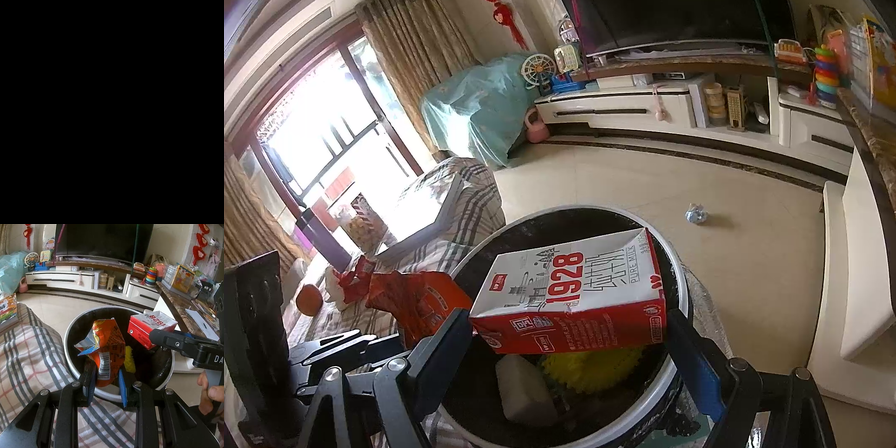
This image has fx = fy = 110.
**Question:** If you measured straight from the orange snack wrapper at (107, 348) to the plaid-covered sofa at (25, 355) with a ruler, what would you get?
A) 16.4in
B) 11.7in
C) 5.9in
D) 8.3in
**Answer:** C)

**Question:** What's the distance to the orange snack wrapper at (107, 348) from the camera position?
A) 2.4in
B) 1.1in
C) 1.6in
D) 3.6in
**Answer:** D)

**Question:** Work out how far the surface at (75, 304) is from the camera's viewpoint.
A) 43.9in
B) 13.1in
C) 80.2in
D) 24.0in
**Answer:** A)

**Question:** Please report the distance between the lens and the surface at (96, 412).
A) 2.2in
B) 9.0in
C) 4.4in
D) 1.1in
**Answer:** C)

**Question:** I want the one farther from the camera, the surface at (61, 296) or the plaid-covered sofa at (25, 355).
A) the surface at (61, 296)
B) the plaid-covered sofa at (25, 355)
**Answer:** A)

